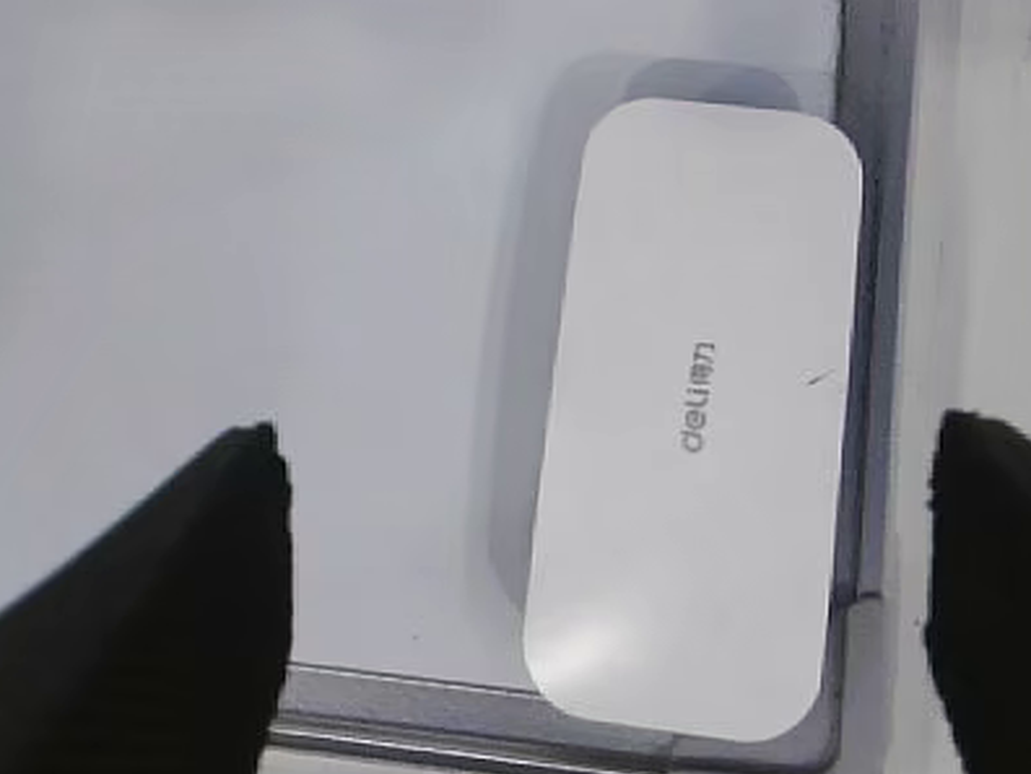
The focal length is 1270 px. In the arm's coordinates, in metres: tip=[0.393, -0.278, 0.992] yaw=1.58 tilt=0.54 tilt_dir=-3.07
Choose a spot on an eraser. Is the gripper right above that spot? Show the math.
Eraser: at (694, 419)
Going straight down, the gripper lands at: (618, 437)
Error right in the image ~ 0.015 m
Error up in the image ~ 0.003 m
Image right, in the arm's axes = (cos(yaw), sin(yaw)) = (cos(1.58), sin(1.58)) = (-0.009, 1.000)
Image up, in the arm's axes = (-sin(yaw), cos(yaw)) = (-1.000, -0.009)
Move = error right * image right + error up * image up = 0.015 * (-0.009, 1.000) + 0.003 * (-1.000, -0.009) = (-0.003, 0.015) m
New position = tip + move = (0.393, -0.278) + (-0.003, 0.015) = (0.390, -0.263) m
Distance to move = sqrt((-0.003)**2 + 0.015**2) = 0.015 m
Lined up (within 0.02 m)? 0.015 < 0.02, so yes
